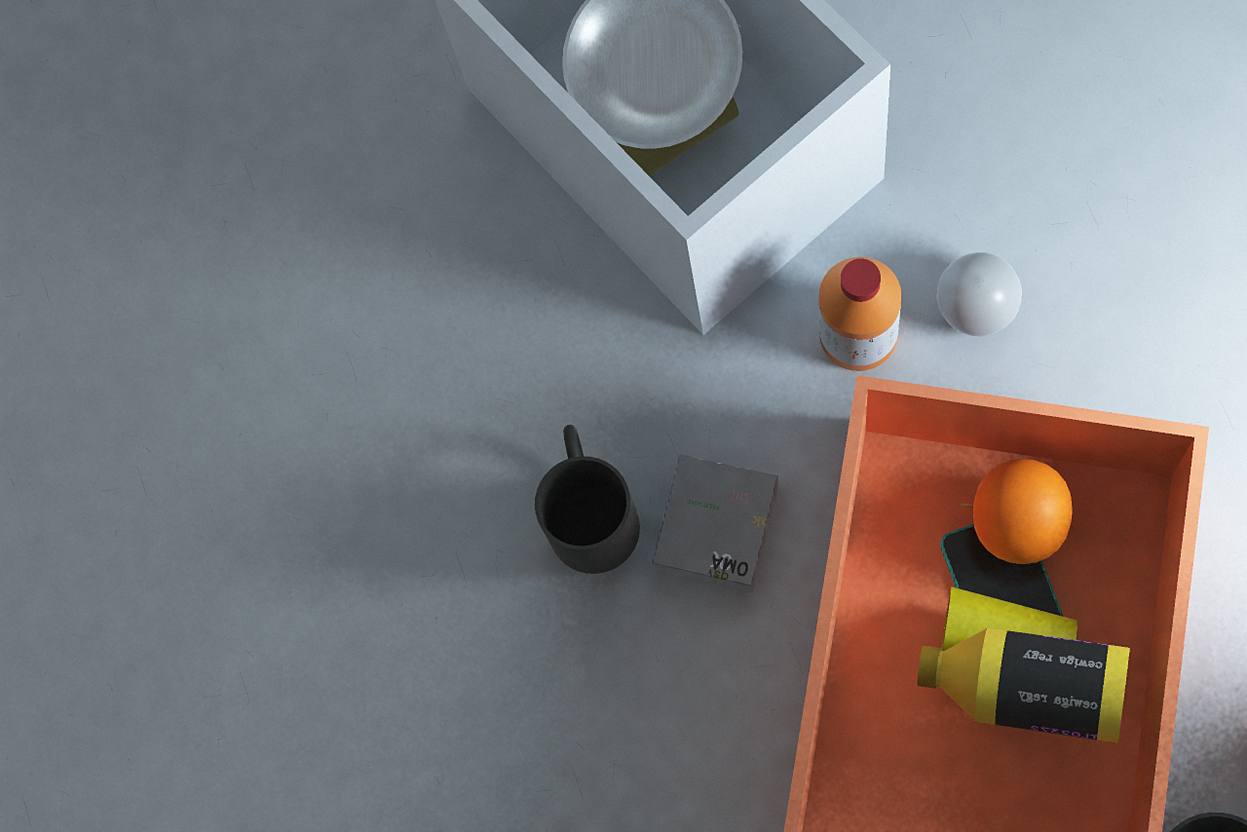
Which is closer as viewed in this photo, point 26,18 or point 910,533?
point 910,533

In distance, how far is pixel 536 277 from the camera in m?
1.84

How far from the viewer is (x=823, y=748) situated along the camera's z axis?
1.71m

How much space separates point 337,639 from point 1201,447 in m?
0.68

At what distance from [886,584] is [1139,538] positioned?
20.0cm

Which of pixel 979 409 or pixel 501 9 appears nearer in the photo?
pixel 979 409

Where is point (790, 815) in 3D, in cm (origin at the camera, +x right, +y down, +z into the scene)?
(11.9, 28.4, 158.0)

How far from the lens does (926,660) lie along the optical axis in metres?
1.62

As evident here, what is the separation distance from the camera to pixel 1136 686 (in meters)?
1.70

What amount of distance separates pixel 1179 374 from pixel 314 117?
75.1 cm

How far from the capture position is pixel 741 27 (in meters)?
1.81

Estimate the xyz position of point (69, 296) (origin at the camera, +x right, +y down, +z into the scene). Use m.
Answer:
(-0.466, -0.100, 1.871)

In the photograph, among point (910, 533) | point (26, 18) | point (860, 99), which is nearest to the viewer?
point (860, 99)

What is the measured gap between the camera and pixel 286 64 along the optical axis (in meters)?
1.91

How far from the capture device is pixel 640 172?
1618 millimetres

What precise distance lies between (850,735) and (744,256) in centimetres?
37.8

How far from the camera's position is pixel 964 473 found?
1.76m
